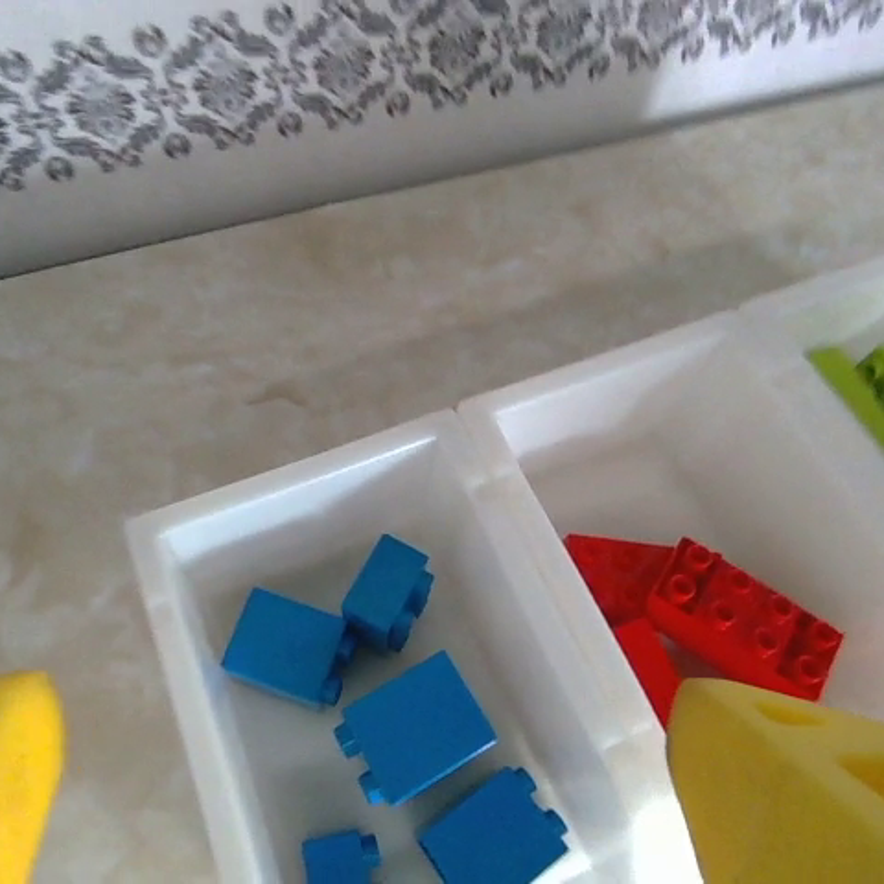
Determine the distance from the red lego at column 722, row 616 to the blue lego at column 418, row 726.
11.7 centimetres

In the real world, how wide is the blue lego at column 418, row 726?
4.3 centimetres

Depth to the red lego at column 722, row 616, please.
26.1 centimetres

